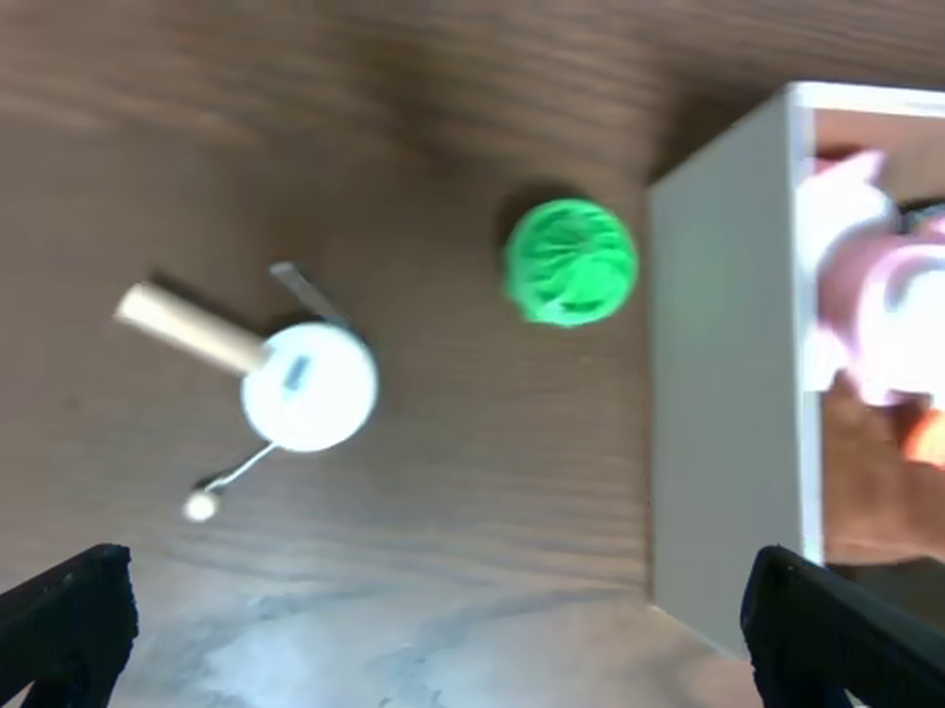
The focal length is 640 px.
The real-world width of the green ball at (571,258) is close to 54 millimeters.
In this image, the depth of the green ball at (571,258) is roughly 258 millimeters.
